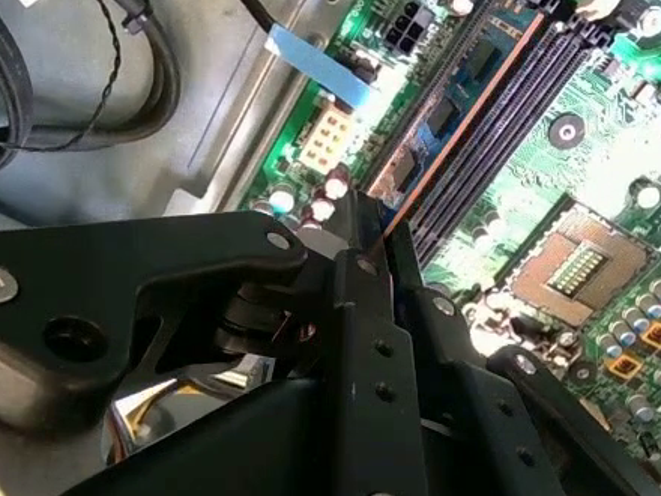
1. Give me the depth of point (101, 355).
0.069 m from the camera.
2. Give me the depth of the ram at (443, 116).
0.185 m from the camera.
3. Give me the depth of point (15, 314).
0.067 m from the camera.
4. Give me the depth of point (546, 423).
0.104 m from the camera.
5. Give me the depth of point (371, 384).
0.081 m from the camera.
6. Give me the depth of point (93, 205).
0.223 m from the camera.
